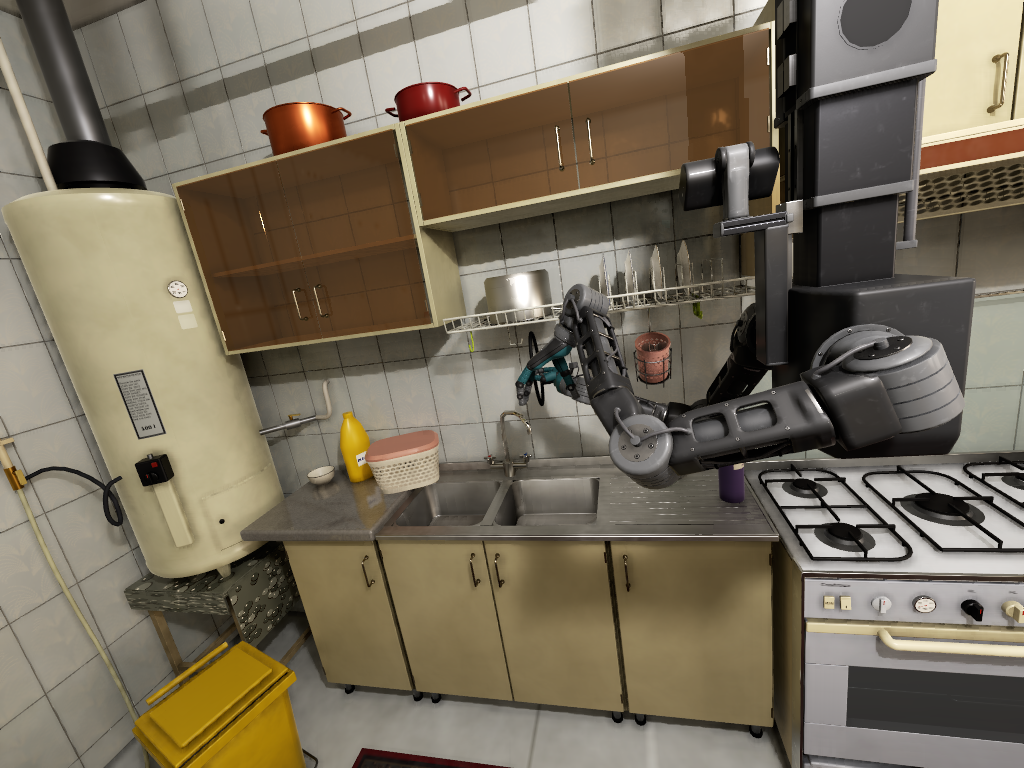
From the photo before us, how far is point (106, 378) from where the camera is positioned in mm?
1473

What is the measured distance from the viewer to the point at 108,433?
152.8cm

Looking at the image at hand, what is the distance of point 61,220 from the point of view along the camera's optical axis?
1.357 metres

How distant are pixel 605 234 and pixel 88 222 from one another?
5.509ft

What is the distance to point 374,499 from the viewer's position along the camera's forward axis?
1.677 m

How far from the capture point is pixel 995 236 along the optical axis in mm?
1268

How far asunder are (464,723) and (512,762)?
238 millimetres

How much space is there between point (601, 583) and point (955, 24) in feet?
5.313

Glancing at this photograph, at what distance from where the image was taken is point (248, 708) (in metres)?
1.332

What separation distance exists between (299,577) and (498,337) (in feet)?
3.872

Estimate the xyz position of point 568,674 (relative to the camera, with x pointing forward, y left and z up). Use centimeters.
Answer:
(146.9, -19.2, -98.6)

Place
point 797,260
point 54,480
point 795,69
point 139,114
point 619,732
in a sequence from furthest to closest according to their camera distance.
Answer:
point 139,114 > point 54,480 > point 619,732 > point 797,260 > point 795,69

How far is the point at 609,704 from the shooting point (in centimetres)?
146.4

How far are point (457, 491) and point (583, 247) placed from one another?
107.0 cm

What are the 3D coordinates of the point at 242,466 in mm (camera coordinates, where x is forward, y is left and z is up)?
(1739, 1083, -331)

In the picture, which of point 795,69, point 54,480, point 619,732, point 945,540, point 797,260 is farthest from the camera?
point 54,480

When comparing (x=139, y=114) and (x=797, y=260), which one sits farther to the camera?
(x=139, y=114)

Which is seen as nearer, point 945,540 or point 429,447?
point 945,540

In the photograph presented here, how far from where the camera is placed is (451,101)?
1.321 meters

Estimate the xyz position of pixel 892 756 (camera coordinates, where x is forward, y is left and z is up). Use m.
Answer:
(1.145, -1.006, -0.985)

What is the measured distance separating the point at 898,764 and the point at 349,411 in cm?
205.8

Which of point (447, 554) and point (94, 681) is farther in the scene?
point (94, 681)

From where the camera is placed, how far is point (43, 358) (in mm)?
1609
